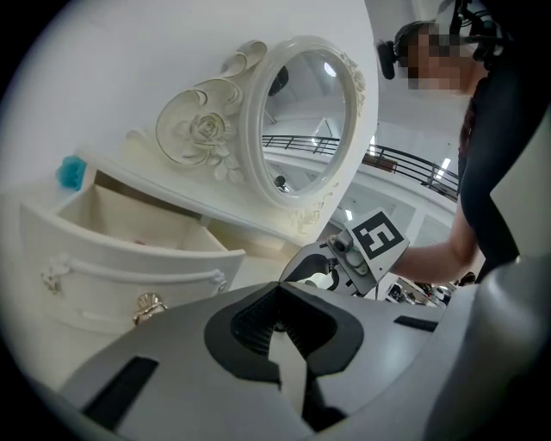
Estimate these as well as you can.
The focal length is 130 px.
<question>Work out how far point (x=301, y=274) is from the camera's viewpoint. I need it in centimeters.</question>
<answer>19.9 cm</answer>
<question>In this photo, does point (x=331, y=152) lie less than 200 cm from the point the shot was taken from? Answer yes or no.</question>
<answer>No</answer>
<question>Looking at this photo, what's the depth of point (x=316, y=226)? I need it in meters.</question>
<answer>0.666 m</answer>
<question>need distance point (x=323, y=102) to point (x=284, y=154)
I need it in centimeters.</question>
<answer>240.9 cm</answer>
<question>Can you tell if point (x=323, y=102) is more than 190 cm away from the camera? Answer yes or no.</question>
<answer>Yes</answer>
